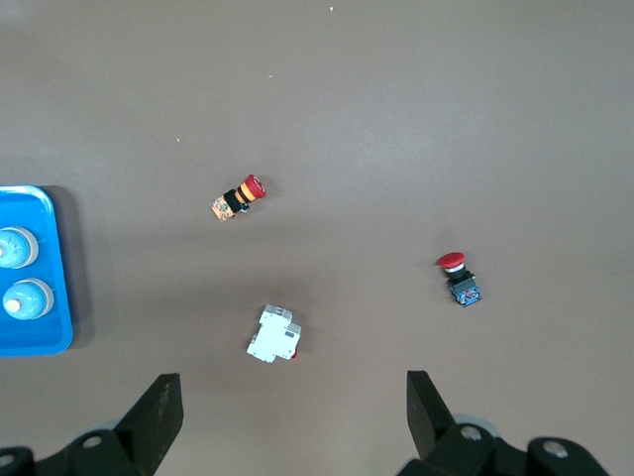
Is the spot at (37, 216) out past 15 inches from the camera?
Yes
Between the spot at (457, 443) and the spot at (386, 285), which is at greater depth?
Seen from the camera, of the spot at (457, 443) and the spot at (386, 285) the further one is the spot at (386, 285).
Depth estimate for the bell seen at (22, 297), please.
The z-distance from the camera to the bell seen at (22, 297) is 22 inches.
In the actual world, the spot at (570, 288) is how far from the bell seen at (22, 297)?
The Euclidean distance from the spot at (570, 288) to the bell seen at (22, 297) measures 33 inches.
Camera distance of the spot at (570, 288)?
The distance from the camera to the spot at (570, 288) is 24 inches.
